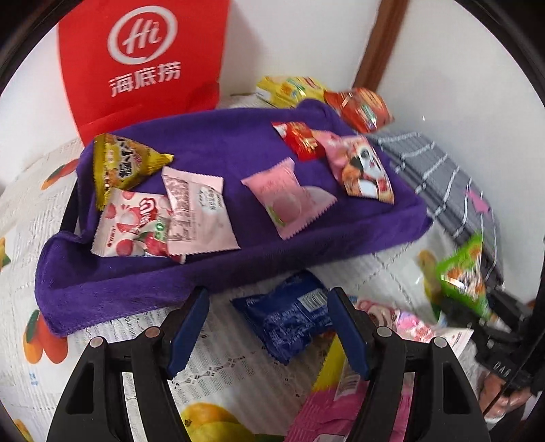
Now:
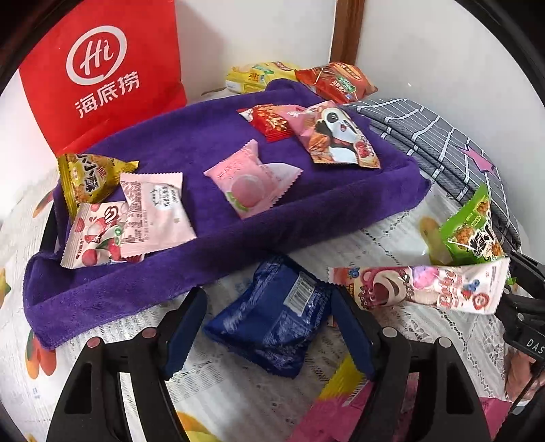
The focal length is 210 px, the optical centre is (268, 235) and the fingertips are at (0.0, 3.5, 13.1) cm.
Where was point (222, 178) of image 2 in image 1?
[263, 192]
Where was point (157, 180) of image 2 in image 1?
[199, 181]
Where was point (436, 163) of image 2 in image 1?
[440, 201]
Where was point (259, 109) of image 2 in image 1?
[293, 127]
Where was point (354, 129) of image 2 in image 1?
[379, 166]
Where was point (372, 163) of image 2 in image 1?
[388, 198]
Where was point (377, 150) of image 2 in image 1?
[394, 187]
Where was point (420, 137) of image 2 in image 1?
[430, 176]
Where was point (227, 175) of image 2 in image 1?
[269, 191]
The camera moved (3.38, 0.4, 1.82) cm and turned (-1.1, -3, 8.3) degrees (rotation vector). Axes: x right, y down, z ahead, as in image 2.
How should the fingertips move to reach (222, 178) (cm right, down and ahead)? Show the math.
In image 1: (263, 192)
Lens distortion: small
Without the rotation = (263, 192) rotated by (1.1, 3, -8.3) degrees = (267, 188)
Parallax in x = 267 - 222 = 45 px
Pixels from centre = 267 - 268 = -1 px
Depth = (focal length * move right - pixels from centre * move ahead) / parallax = (210 * 3.38 - (-1) * 1.82) / 45 = (709.8 - (-1.82)) / 45 = 711.62 / 45 = 15.8 cm
Right of the camera ~ -3.6 cm
Down from the camera ~ -4.5 cm
From the fingertips = (right, down, depth) - fingertips = (-3.6, -4.5, 15.8) - (0.0, 3.5, 13.1) = (-3.6, -8.0, 2.7) cm
Would closing now pinch that exact spot? no
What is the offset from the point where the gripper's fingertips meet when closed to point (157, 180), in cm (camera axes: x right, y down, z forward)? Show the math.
In image 1: (199, 181)
Lens distortion: too large to triangulate
Depth ~ 14.4 cm
Right of the camera ~ -8.7 cm
Down from the camera ~ -4.3 cm
From the fingertips = (right, down, depth) - fingertips = (-8.7, -4.3, 14.4) - (0.0, 3.5, 13.1) = (-8.7, -7.8, 1.3) cm
Would closing now pinch that exact spot? no
